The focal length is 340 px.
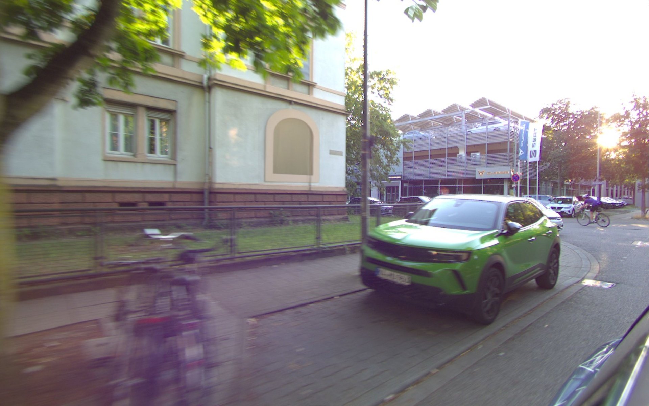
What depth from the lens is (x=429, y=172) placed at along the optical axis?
37.9 metres

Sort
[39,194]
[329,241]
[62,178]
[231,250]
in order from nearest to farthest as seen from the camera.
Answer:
[231,250] → [329,241] → [39,194] → [62,178]

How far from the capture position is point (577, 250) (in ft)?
30.2

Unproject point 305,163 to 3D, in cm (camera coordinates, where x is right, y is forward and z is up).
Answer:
(-59, 1393, 143)

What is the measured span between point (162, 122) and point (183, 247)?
5447 millimetres

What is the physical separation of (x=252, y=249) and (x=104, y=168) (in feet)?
19.7

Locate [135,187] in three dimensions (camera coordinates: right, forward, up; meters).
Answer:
(-5.53, 10.07, 0.34)

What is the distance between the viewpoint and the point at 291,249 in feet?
21.9

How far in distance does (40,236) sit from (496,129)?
34.8 meters

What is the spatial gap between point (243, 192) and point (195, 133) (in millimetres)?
2484

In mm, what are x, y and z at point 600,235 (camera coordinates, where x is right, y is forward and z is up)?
(10048, 12017, -1265)

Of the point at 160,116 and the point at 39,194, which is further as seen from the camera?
the point at 160,116

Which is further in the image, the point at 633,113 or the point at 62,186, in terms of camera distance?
the point at 633,113

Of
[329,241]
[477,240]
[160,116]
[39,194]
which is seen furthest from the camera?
[160,116]

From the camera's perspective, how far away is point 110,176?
9.84 metres

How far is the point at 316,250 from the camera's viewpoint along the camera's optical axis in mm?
7019

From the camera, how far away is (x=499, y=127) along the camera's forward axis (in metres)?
32.2

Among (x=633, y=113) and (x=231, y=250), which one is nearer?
(x=231, y=250)

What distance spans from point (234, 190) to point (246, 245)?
4600 mm

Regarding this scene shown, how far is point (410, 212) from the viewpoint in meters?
5.59

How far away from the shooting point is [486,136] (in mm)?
33549

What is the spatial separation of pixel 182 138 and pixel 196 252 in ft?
19.4

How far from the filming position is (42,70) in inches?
107
